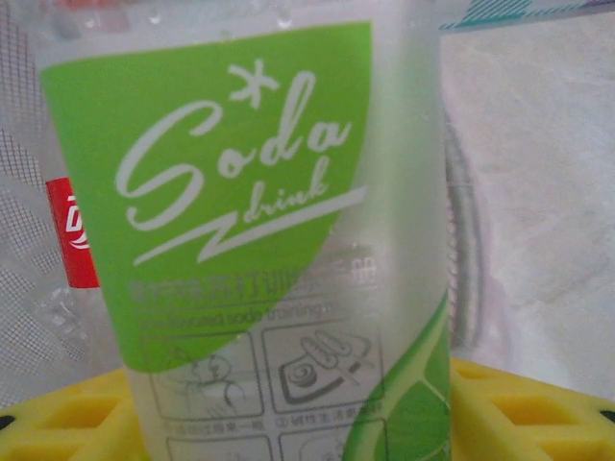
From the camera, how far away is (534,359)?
1.226ft

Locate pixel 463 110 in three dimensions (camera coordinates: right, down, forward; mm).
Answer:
(191, -143, 443)

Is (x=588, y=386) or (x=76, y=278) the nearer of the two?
(x=76, y=278)

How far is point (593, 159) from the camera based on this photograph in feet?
1.413

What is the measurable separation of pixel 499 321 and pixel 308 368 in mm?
389

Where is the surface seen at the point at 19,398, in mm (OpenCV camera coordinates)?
(-175, 103, 232)

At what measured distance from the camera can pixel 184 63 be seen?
5.0cm

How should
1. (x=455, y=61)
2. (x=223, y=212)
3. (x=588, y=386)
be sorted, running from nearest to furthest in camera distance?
(x=223, y=212) < (x=588, y=386) < (x=455, y=61)

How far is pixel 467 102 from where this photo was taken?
1.463 ft

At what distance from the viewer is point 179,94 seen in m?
0.051

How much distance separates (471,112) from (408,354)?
0.455 m

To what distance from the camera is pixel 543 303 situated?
38.8cm

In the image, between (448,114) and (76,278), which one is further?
(448,114)

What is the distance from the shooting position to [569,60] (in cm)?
46.4

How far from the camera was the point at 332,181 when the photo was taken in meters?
0.055

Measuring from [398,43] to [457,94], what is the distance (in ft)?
1.484

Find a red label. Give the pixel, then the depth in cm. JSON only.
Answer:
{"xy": [72, 230], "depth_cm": 15.2}

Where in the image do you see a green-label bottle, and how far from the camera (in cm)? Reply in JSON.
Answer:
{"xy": [250, 192], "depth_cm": 5.4}
